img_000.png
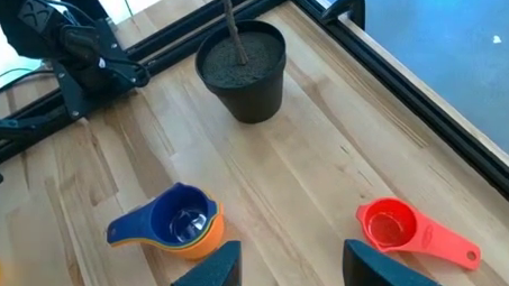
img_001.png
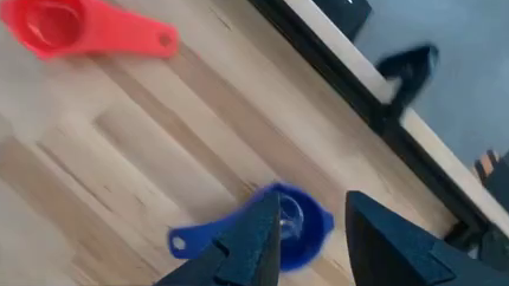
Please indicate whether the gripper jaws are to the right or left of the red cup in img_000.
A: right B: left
B
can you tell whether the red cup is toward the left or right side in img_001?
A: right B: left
B
